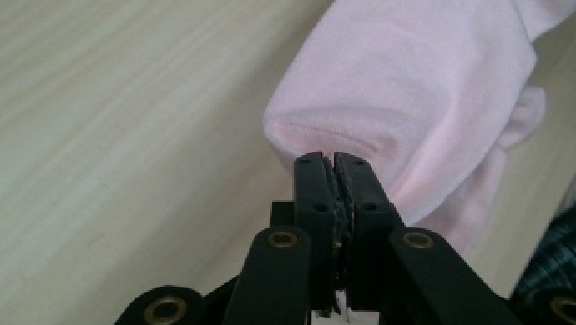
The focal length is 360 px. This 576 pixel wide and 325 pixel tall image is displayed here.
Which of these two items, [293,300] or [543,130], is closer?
[293,300]

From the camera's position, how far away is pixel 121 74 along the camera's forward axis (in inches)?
7.60

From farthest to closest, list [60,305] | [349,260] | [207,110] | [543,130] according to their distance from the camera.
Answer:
[543,130], [207,110], [60,305], [349,260]

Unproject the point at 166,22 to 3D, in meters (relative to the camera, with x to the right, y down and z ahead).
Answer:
(-0.069, -0.079, 0.206)

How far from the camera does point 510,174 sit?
213 millimetres

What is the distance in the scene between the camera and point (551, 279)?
232 mm

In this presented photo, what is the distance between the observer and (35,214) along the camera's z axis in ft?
0.551

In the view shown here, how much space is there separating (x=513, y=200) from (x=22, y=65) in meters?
0.278

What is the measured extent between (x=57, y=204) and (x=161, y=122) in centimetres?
6.1

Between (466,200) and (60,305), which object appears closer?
(60,305)

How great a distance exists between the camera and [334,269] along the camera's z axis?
8.1 cm

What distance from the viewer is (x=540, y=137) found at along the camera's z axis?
0.225m

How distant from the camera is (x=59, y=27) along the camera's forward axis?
195mm

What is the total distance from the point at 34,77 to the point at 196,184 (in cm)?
9.8

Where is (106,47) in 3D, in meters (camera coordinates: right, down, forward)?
(-0.097, -0.062, 0.196)

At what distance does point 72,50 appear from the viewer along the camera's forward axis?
0.193 m

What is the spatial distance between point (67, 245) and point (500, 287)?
0.219 metres

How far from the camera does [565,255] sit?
23.6cm

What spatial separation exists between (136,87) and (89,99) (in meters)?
0.023

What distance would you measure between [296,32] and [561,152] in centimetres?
18.4

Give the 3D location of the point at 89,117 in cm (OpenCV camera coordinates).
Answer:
(-10.0, -2.3, 18.4)

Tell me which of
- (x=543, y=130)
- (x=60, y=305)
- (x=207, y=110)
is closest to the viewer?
(x=60, y=305)

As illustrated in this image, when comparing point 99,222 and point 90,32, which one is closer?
point 99,222
